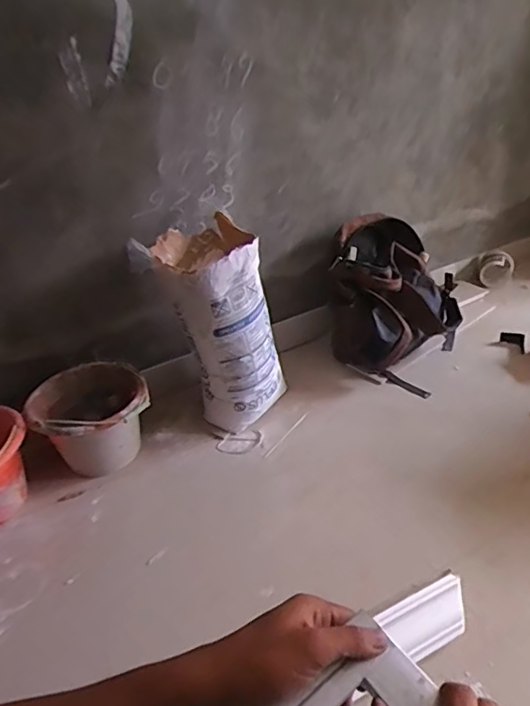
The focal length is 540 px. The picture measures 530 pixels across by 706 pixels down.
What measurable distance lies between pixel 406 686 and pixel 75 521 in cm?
109.2

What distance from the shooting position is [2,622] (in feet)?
3.520

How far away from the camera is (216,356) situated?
1.338 metres

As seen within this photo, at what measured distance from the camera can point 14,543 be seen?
4.142 feet

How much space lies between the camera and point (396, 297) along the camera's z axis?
170.5cm

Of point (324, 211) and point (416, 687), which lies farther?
point (324, 211)

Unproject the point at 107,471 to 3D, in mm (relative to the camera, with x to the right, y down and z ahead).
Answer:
(-400, 301, 1365)

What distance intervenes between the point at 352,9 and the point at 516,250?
1213 mm

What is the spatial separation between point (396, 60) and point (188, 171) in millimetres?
732

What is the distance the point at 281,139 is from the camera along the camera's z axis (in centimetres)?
153.8

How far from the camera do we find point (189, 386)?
1637mm

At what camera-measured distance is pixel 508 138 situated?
197.1 cm

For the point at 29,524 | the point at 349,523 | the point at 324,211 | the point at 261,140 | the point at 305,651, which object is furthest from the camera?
the point at 324,211

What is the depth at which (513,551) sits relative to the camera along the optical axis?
1.055 metres

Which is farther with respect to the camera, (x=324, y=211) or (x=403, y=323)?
(x=324, y=211)

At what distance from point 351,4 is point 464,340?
1.054 metres

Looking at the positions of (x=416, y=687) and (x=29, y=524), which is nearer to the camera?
(x=416, y=687)

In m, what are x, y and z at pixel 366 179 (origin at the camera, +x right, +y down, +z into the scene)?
(0.327, -0.559, 1.724)

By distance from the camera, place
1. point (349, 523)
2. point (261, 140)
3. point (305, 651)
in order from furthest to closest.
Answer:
point (261, 140), point (349, 523), point (305, 651)

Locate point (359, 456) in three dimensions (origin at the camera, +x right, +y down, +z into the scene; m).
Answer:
(0.233, 0.256, 1.323)

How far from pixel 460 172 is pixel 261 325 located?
3.492 feet

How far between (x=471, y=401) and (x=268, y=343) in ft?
1.957

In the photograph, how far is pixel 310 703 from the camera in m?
0.366
